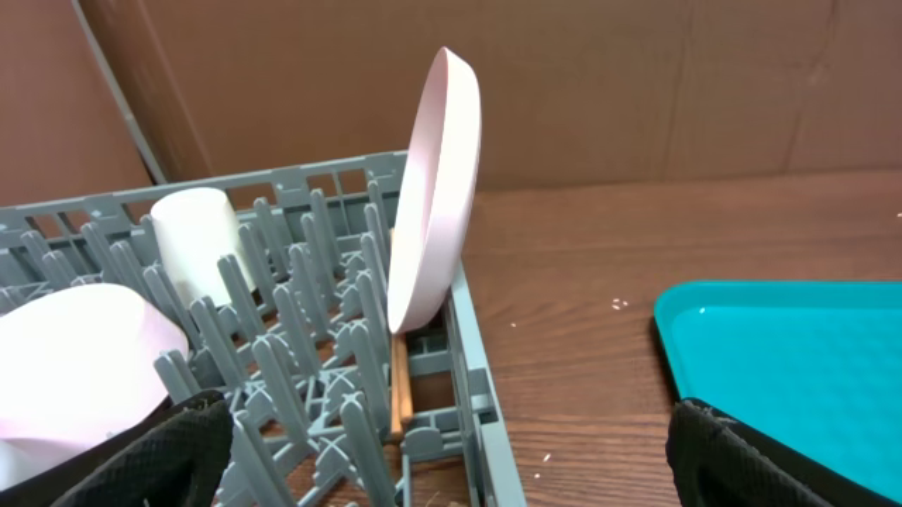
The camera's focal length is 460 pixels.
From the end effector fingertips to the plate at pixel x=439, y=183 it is 14.1 centimetres.
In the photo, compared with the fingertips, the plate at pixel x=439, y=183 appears higher.
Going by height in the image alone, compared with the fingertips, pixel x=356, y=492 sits lower.
